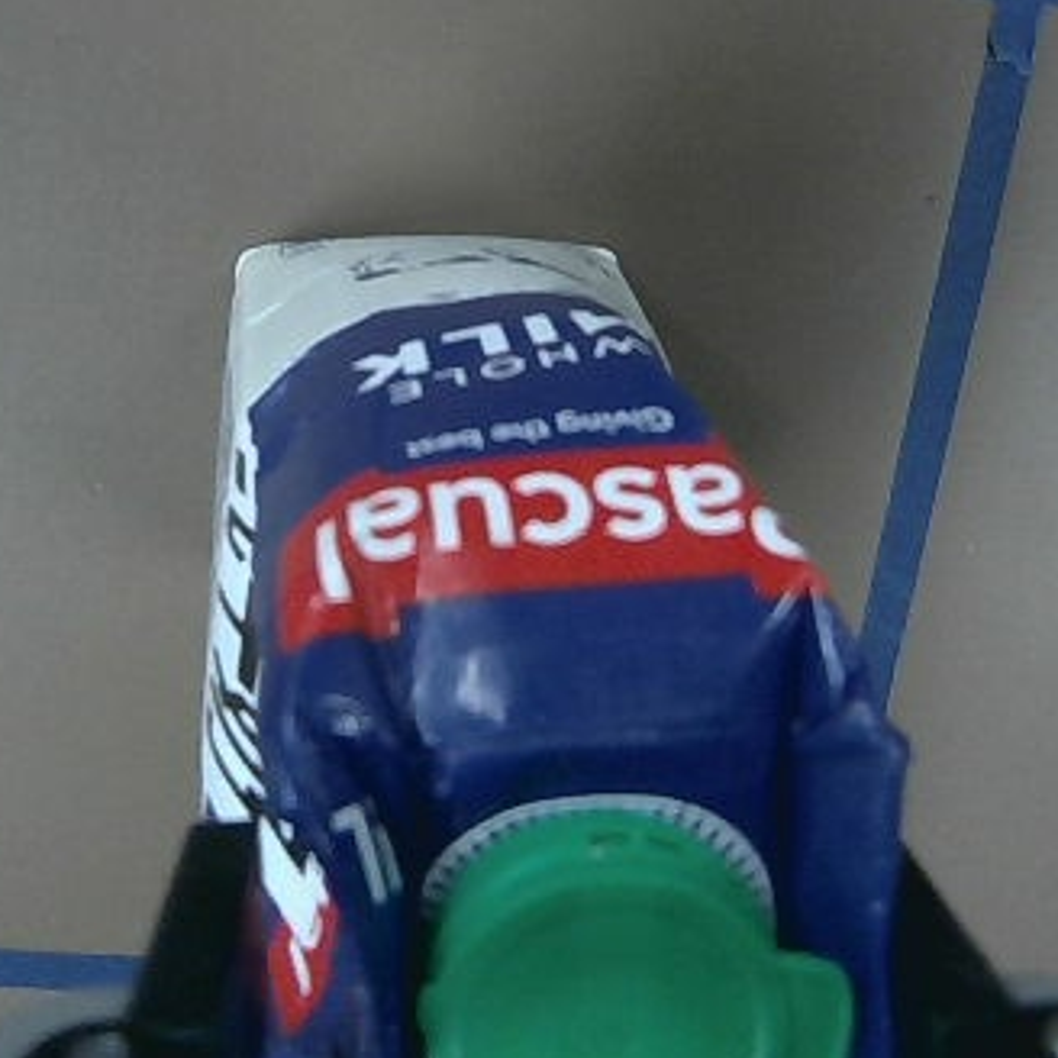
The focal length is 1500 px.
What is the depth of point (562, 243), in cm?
29.8
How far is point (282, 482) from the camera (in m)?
0.162
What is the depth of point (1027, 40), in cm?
29.3
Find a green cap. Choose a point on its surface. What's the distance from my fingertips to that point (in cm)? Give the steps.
Where the fingertips would meet: at (533, 895), depth ≈ 16.0 cm
Green cap: at (614, 985), depth ≈ 12.0 cm
Ahead = object depth - fingertip depth = 12.0 - 16.0 = -4.0 cm
Right of the fingertips ≈ 0.4 cm
Down from the fingertips ≈ -0.7 cm
Straight-line distance = sqrt(ahead^2 + right^2 + down^2) = sqrt((-4.0)^2 + 0.4^2 + (-0.7)^2) = 4.1 cm
